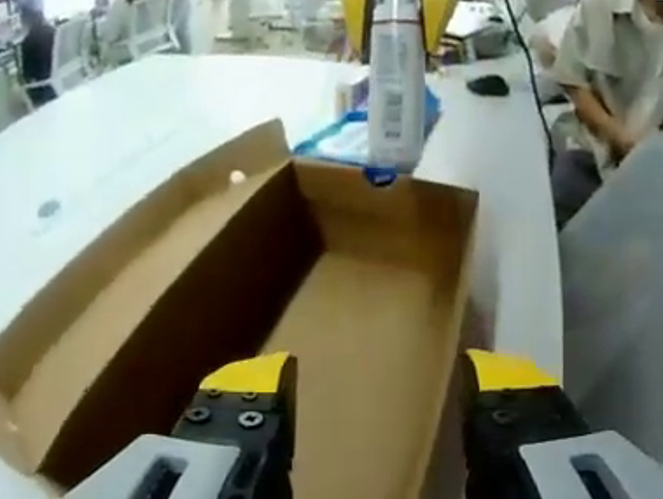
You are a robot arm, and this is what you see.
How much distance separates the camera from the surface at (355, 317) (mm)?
287 millimetres
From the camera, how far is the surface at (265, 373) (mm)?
100 millimetres
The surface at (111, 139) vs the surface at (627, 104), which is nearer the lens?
the surface at (111, 139)
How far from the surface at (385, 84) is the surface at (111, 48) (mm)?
3411 millimetres
